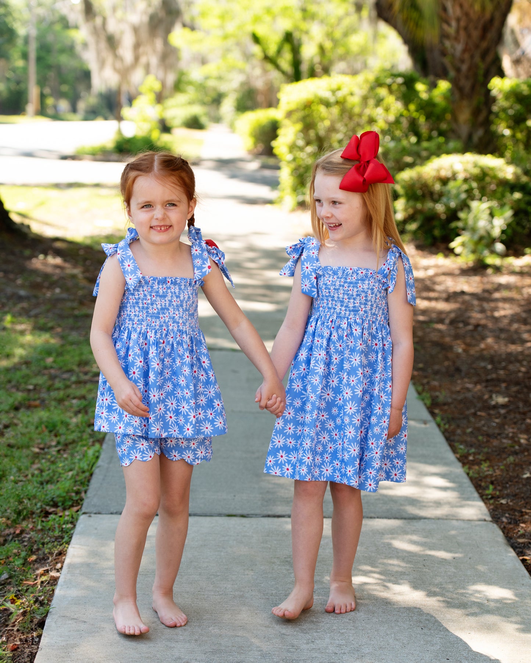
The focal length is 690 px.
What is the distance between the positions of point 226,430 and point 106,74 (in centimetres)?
2352

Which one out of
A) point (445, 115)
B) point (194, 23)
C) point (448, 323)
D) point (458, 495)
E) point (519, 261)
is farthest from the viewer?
point (194, 23)

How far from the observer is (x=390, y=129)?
36.6 ft

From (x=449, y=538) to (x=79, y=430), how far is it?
2.17 metres

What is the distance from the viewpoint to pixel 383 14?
12.6 metres

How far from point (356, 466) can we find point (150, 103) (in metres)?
21.5

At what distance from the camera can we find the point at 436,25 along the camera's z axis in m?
9.97

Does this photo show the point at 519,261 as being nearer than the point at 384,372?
No

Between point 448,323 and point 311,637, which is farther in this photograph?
point 448,323

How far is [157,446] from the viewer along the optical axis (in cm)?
230

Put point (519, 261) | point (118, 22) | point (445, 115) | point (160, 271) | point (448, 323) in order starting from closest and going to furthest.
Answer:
point (160, 271), point (448, 323), point (519, 261), point (445, 115), point (118, 22)

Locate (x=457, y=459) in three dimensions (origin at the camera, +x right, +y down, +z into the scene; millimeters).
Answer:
(1090, 726, 3922)

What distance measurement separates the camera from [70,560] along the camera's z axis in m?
2.76

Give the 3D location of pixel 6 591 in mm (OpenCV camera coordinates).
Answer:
(-982, 988, 2615)

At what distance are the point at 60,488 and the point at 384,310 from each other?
6.12ft

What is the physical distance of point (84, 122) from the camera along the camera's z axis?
143 feet

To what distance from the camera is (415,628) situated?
243 cm

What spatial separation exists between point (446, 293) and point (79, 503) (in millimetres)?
5082

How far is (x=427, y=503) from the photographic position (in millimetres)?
3371

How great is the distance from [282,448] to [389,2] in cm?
1171

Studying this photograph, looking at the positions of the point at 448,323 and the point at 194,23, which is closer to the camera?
the point at 448,323

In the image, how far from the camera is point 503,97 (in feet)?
34.9

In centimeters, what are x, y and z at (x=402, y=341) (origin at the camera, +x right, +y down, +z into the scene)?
(48, 3, 243)
